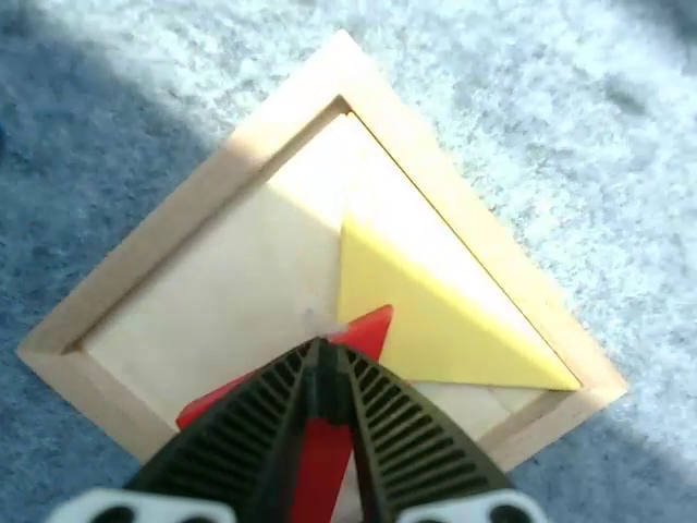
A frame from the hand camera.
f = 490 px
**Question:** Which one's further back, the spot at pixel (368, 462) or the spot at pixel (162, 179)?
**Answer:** The spot at pixel (162, 179)

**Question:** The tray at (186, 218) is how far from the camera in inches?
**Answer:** Around 5.0 in

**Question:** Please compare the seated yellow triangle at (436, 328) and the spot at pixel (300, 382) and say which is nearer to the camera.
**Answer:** The spot at pixel (300, 382)

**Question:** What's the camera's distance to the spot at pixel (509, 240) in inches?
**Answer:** Around 5.0 in

